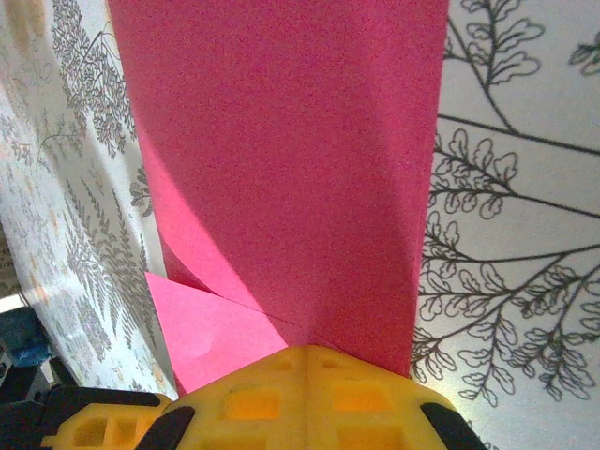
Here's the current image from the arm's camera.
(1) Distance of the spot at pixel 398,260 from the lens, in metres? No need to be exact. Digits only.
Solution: 0.07
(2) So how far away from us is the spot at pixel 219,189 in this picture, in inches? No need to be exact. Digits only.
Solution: 4
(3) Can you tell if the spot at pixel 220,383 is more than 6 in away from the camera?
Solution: nope
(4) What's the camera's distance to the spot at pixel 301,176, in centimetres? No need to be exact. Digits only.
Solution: 8
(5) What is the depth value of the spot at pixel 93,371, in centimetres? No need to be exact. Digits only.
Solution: 31
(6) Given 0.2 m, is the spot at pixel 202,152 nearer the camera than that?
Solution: yep
